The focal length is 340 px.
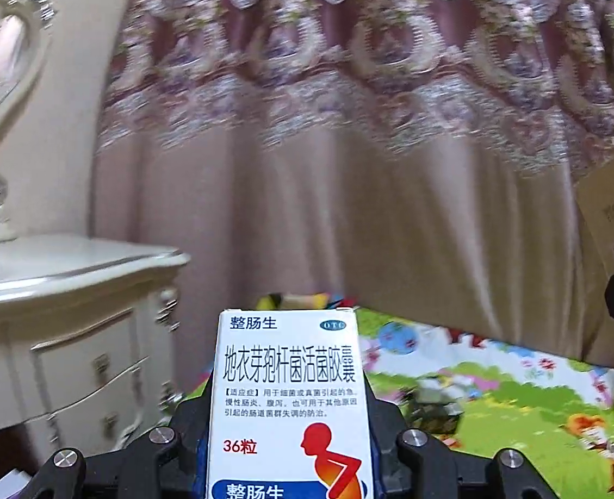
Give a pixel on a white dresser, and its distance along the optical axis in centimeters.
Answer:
[20,289], 27.7 centimeters

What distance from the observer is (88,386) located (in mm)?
399

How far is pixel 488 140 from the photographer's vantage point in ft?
2.033

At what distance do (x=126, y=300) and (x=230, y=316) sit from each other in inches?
18.91

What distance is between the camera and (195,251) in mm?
769

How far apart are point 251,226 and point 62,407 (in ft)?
1.760

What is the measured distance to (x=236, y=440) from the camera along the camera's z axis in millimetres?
72

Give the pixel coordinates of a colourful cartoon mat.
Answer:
(537,425)

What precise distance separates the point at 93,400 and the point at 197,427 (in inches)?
19.03

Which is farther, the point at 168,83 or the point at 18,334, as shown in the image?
the point at 168,83

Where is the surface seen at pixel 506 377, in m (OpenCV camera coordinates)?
(0.453, 0.272, 0.617)

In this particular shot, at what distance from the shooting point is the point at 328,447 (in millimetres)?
72

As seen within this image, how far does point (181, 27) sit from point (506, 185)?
828 millimetres

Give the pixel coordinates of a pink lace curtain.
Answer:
(374, 126)

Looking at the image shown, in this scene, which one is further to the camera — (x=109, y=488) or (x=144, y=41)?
(x=144, y=41)

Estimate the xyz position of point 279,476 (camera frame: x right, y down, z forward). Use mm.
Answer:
(-6, 53, 66)

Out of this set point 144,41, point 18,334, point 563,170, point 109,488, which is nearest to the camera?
point 109,488

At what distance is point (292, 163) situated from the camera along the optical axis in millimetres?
723

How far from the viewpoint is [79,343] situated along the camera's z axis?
0.385 metres

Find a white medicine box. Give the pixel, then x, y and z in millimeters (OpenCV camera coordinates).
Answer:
(290, 453), at (-4, 49, 70)

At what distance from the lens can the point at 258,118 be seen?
70.7 centimetres
